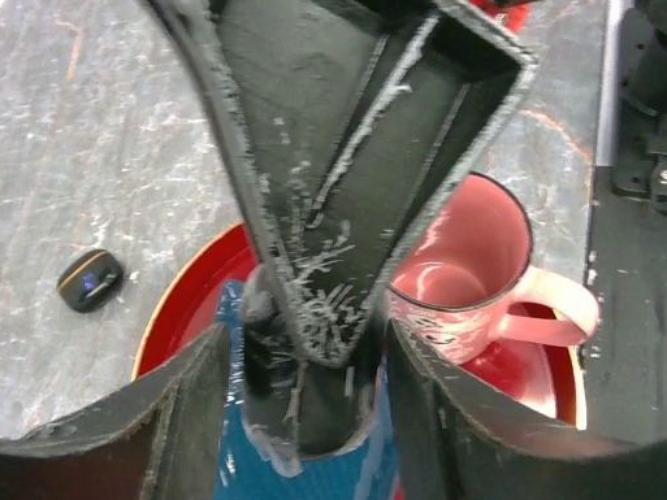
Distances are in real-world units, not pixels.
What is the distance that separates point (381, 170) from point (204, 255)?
312 millimetres

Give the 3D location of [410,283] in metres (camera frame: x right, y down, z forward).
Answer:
(0.056, 0.025, 0.377)

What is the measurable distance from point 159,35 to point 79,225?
0.24m

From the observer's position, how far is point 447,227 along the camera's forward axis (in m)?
0.33

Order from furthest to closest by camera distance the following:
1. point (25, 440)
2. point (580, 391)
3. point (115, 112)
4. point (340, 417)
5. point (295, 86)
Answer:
point (115, 112)
point (580, 391)
point (340, 417)
point (295, 86)
point (25, 440)

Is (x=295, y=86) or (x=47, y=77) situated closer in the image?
(x=295, y=86)

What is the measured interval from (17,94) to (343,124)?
1.956 feet

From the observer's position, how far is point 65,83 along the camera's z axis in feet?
1.81

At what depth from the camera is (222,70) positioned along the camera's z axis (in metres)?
0.09

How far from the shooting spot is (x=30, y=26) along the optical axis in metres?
0.61

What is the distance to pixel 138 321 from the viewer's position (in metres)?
0.41

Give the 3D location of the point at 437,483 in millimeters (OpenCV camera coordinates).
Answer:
(21, 48, 104)

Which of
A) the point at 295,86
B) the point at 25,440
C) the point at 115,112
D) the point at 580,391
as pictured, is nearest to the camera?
the point at 25,440

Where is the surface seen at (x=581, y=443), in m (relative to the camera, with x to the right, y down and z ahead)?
(0.033, 0.026, 0.067)

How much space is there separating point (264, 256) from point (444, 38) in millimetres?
56

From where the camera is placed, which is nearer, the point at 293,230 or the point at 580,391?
the point at 293,230

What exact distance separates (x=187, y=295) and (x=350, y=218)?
313mm

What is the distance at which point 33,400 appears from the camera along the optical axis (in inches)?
15.26

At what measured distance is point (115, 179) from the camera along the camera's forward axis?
480mm

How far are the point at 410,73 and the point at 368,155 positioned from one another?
0.02 m

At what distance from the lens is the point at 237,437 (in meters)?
0.32

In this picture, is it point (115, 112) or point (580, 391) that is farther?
point (115, 112)

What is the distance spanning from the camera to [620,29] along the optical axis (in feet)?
1.54
